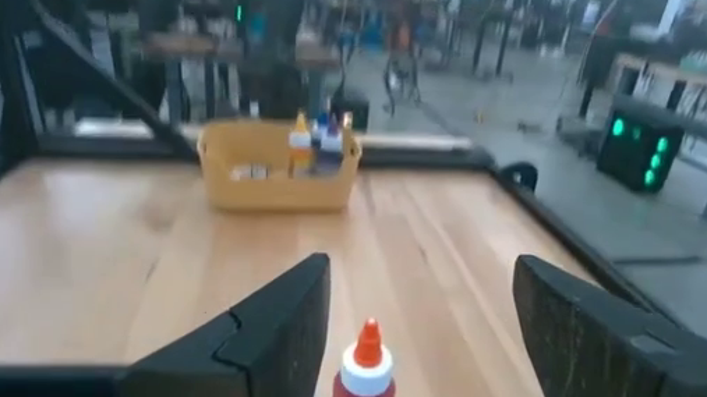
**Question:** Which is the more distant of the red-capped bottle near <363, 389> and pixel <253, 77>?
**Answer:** Pixel <253, 77> is further away.

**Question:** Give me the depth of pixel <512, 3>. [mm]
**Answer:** 4353 millimetres, roughly.

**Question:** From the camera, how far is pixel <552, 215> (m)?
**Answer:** Close to 0.621 metres.

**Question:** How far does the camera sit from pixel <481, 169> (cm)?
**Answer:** Roughly 79.4 centimetres.

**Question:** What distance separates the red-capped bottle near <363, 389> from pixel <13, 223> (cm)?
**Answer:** About 48.7 centimetres.

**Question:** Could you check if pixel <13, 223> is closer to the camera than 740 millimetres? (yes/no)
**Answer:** Yes.

